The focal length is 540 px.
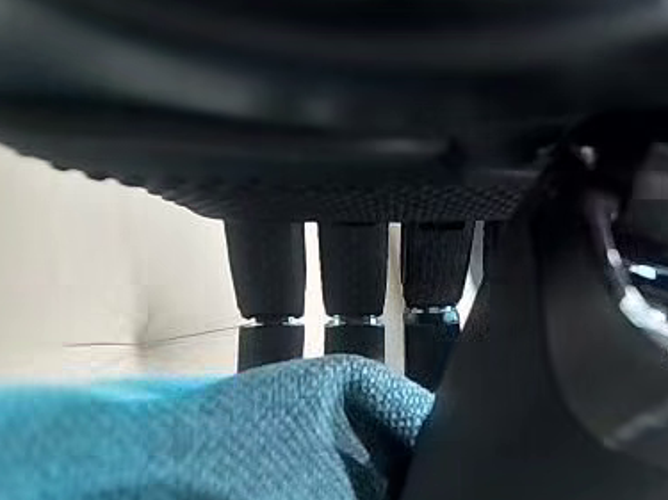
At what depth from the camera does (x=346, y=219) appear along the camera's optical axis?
10.1cm

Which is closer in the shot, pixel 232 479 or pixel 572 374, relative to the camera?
pixel 572 374

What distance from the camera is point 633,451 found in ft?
0.216

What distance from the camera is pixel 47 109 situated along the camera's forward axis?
7.0 centimetres

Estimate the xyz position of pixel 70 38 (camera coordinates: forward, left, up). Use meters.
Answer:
(0.063, 0.028, 0.022)

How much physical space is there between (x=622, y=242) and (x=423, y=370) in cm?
8.1

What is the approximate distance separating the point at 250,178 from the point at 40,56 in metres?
0.028

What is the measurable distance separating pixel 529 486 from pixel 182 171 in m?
0.066

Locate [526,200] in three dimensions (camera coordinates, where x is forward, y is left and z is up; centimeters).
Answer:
(7.1, -2.6, 0.7)

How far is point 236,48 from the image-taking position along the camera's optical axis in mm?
61

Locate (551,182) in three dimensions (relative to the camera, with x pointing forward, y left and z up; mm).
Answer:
(67, -28, 9)

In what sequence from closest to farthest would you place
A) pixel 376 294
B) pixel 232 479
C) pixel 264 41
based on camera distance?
pixel 264 41 < pixel 232 479 < pixel 376 294

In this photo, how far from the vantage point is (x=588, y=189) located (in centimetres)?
6.5

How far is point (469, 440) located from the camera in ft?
0.259

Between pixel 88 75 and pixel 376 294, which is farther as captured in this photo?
pixel 376 294

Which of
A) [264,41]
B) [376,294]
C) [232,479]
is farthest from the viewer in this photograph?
[376,294]

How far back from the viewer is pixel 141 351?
0.598 metres

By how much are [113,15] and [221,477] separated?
0.074 metres

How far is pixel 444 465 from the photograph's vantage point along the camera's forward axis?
84 mm

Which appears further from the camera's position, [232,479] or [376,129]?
[232,479]

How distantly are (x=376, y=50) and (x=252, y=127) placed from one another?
1.8 centimetres

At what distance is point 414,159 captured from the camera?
71 mm
